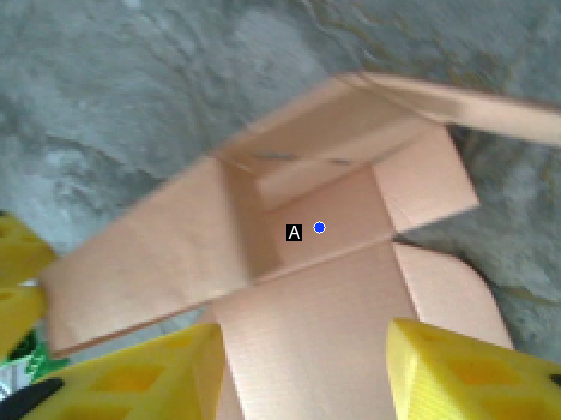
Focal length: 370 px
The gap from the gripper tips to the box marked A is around 4.5 inches.
